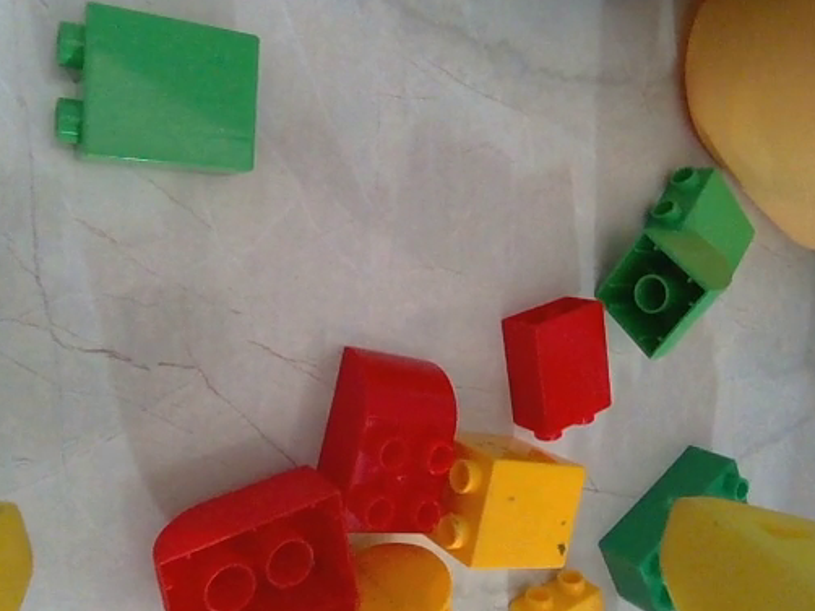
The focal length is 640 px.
Prompt: To stop the yellow brick at <513, 501> from being pushed sideways into the green lego at <171, 86>, which side of the yellow brick at <513, 501> should a stopper go on, right or left, as the camera sees it?
Response: Left.

Prompt: To set a sponge in the opposite half of the image from the green lego at <171, 86>, should the robot put it in the right or left half?
Response: Right.

Prompt: If x increases rightward in the image, is the image x of the red lego at <254, 566> minus the image x of the yellow brick at <513, 501> negative or positive?
Response: Negative.

Prompt: If a loop walks image rows from top to bottom, which of the green lego at <171, 86> or the red lego at <254, 566> does it hit first?
Response: The green lego.

